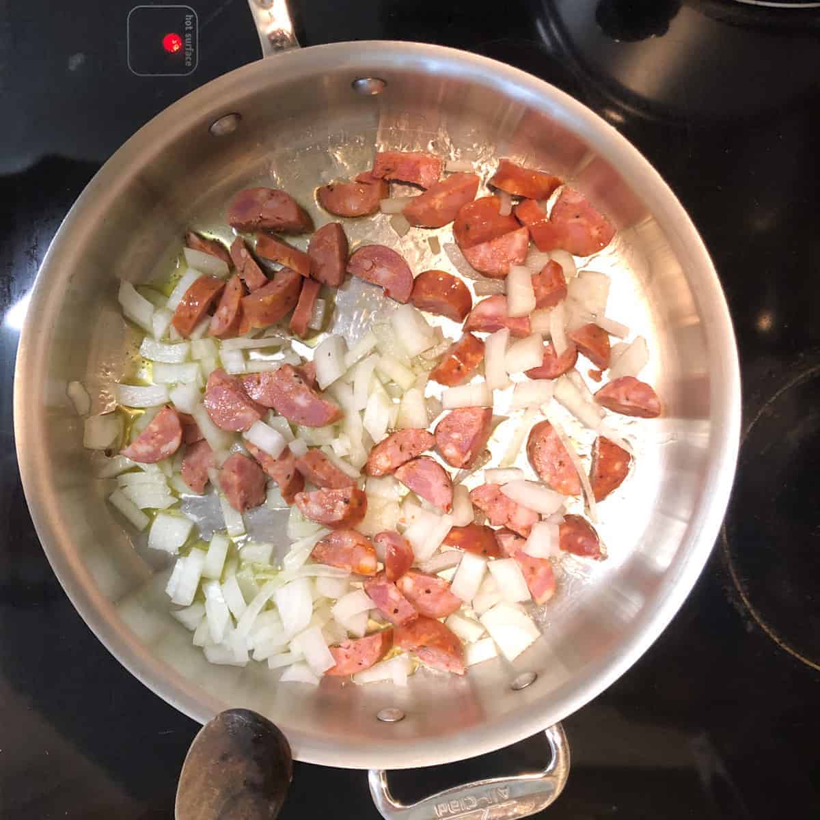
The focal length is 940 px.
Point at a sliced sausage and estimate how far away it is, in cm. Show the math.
Location: (291, 396)
Edge pixels: (245, 376), (337, 419)
Size in pixels = sqrt((337 - 245)^2 + (419 - 376)^2) = 102 px
Real size ≈ 4.2 cm
Distance = focal length * real size / size in pixels = 940 * 4.2 / 102 = 38.7 cm
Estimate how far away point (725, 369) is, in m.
0.360
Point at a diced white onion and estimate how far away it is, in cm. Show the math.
Location: (510, 629)
Edge pixels: (491, 608), (526, 647)
Size in pixels = sqrt((526 - 491)^2 + (647 - 608)^2) = 52 px
Real size ≈ 2.2 cm
Distance = focal length * real size / size in pixels = 940 * 2.2 / 52 = 39.8 cm
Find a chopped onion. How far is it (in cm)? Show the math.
Location: (534, 496)
Edge pixels: (501, 486), (562, 505)
Size in pixels = sqrt((562 - 501)^2 + (505 - 486)^2) = 64 px
Real size ≈ 2.7 cm
Distance = focal length * real size / size in pixels = 940 * 2.7 / 64 = 39.7 cm
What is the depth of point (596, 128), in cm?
37.1
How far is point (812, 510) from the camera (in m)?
0.377
